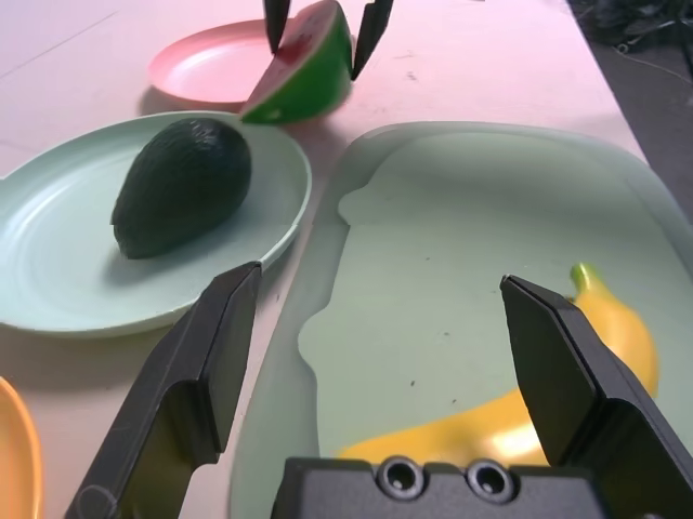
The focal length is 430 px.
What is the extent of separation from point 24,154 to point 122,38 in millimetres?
247

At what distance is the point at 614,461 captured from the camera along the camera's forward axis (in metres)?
0.080

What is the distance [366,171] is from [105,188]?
17.6cm

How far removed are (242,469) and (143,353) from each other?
79 millimetres

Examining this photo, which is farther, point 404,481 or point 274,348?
point 274,348

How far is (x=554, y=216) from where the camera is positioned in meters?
0.263

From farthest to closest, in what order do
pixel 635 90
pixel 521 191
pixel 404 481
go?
pixel 635 90 → pixel 521 191 → pixel 404 481

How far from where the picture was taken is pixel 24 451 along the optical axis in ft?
0.533

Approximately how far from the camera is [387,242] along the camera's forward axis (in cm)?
24.9

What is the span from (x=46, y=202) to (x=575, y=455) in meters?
0.311

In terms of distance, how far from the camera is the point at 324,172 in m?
0.301

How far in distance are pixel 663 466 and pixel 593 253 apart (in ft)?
0.645

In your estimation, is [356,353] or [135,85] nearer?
[356,353]

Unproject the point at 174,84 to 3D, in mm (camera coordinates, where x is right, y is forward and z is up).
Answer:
(-159, 396, 165)

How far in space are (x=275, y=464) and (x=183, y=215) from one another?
0.436 feet

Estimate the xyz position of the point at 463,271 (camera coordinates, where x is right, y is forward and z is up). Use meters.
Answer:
(0.064, 0.232, -0.006)

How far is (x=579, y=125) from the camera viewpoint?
34.3 cm

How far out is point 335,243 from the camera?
9.85 inches

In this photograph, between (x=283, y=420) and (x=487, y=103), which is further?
(x=487, y=103)

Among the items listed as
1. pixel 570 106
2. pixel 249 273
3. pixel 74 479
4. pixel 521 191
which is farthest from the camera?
pixel 570 106

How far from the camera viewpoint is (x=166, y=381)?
0.253 feet

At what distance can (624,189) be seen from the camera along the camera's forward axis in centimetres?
28.2

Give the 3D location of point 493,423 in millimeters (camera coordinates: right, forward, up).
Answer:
(49, 143, -54)
